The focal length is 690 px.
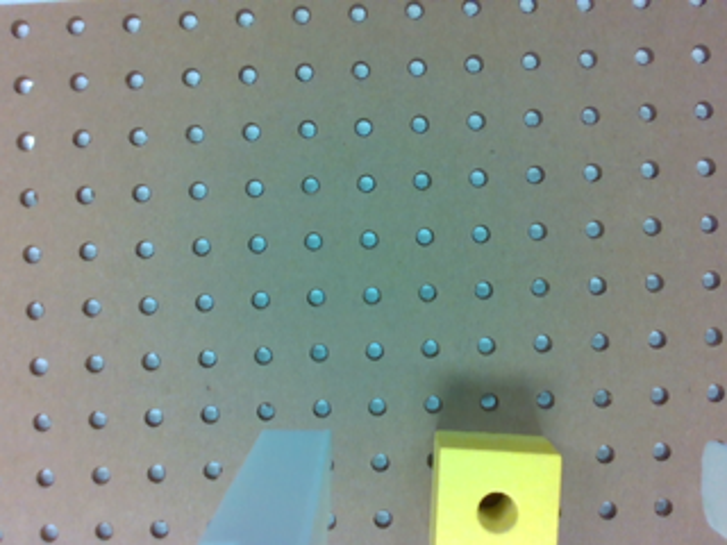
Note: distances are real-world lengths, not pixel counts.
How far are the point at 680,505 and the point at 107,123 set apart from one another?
0.311 m

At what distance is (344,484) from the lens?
320 mm

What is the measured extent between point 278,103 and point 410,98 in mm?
60

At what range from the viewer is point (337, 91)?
1.036 feet

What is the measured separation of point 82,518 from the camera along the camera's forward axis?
32.0 centimetres

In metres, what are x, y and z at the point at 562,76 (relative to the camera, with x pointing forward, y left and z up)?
(0.315, -0.088, 0.088)

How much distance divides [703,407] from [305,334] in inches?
7.19

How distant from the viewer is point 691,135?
0.315m

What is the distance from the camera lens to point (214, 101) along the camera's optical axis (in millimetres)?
316

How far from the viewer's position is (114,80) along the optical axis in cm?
31.6

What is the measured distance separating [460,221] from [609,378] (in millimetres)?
98

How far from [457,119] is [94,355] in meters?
0.197

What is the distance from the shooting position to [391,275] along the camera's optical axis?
31.7cm

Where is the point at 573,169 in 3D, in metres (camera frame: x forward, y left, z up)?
(0.316, -0.094, 0.046)

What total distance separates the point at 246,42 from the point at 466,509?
22.5 cm

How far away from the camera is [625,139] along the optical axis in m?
0.315

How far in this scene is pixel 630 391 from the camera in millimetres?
317

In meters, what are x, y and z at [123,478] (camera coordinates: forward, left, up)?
(0.320, 0.110, -0.094)
